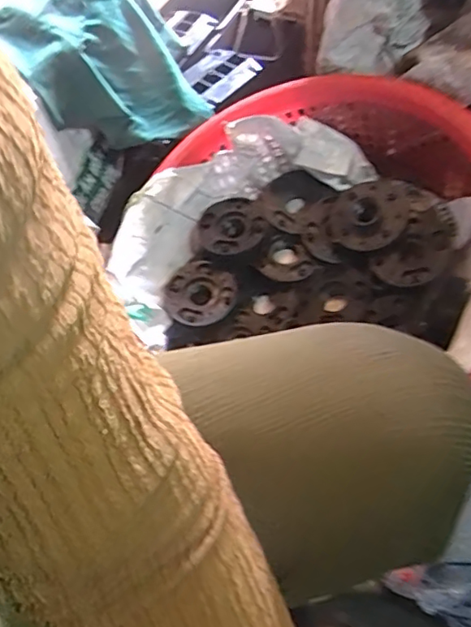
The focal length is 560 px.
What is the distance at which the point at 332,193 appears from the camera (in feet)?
2.56

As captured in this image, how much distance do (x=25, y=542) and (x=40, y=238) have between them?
0.11 meters

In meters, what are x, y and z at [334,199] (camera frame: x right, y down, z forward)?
(0.137, -0.158, 0.764)

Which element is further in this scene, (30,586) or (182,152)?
(182,152)

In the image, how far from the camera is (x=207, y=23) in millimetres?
854

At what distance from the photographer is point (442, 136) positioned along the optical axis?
2.064 ft

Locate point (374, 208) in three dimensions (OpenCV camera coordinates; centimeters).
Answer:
(18.0, -13.6, 71.6)

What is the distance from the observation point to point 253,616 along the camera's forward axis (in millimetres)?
254

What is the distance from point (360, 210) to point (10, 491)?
2.028 feet

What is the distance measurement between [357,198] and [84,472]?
617 millimetres

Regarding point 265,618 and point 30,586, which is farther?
point 265,618

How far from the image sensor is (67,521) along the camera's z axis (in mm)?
195

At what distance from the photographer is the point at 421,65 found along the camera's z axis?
0.63 metres

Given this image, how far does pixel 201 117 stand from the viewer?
0.74m

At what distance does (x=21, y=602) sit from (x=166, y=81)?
0.68m

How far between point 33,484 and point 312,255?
63.1 centimetres

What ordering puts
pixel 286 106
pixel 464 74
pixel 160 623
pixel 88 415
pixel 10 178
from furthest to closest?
pixel 286 106 > pixel 464 74 > pixel 160 623 > pixel 88 415 > pixel 10 178

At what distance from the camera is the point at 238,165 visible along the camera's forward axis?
75.8cm

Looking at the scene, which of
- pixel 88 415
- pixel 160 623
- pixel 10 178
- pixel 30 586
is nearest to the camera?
pixel 10 178

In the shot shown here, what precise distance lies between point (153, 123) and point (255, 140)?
0.15 metres

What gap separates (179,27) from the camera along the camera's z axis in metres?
0.88

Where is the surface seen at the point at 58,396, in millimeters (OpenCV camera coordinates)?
(-55, 26, 175)
